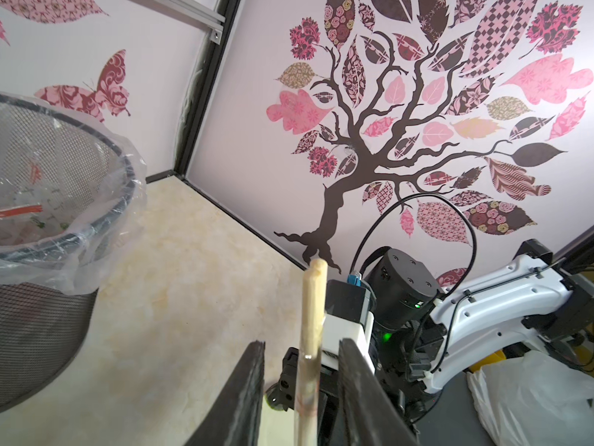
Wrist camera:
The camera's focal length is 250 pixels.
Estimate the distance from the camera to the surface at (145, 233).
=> Around 22.6 in.
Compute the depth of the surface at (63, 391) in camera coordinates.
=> It's about 13.2 in away.
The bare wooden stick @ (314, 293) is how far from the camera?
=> Approximately 3.5 in.
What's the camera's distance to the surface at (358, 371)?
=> Looks like 3.0 in.
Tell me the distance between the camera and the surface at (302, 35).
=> Around 24.1 in.
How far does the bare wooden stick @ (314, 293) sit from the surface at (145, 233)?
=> Looks like 23.6 in.
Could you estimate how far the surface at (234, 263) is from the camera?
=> 25.4 in, roughly.
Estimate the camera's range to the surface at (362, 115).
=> Around 25.0 in.
